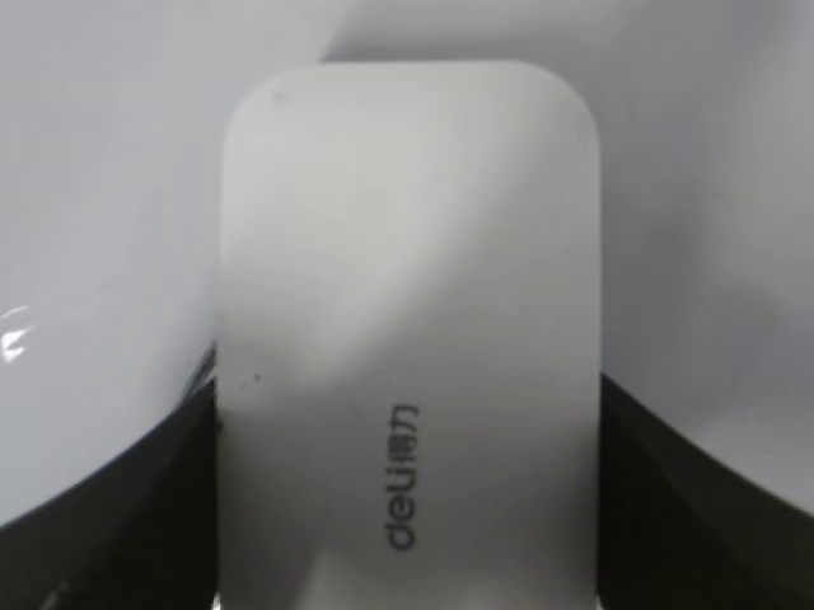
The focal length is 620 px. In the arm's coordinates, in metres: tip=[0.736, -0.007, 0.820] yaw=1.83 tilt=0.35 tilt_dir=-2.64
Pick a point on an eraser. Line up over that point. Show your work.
Eraser: at (407, 319)
Spot straight below the gripper: (403, 412)
Offset right in the picture ≈ 0.002 m
Offset up in the picture ≈ 0.021 m
Picture right, in the arm's axes = (cos(yaw), sin(yaw)) = (cos(1.83), sin(1.83)) = (-0.256, 0.967)
Picture up, in the arm's axes = (-sin(yaw), cos(yaw)) = (-0.967, -0.256)
Move = offset right × picture right + offset up × picture up = 0.002 × (-0.256, 0.967) + 0.021 × (-0.967, -0.256) = (-0.021, -0.003) m
Goal = tip + move = (0.736, -0.007) + (-0.021, -0.003) = (0.715, -0.010) m
Distance to move = √((-0.021)² + (-0.003)²) = 0.021 m
Lined up before moving (within 0.02 m)? 0.021 ≥ 0.02, so no
